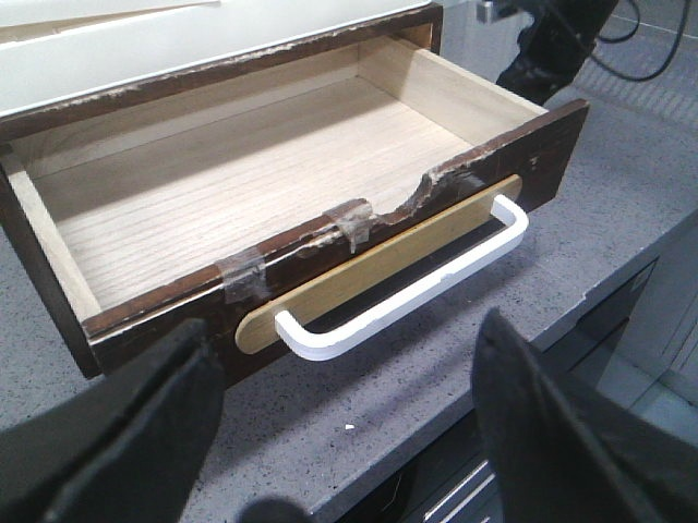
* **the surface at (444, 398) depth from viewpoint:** 38.9 centimetres.
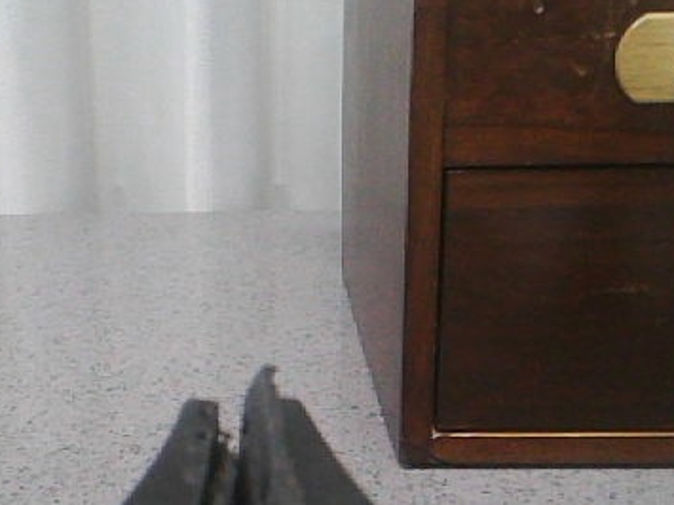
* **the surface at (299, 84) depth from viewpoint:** 76.3 centimetres.
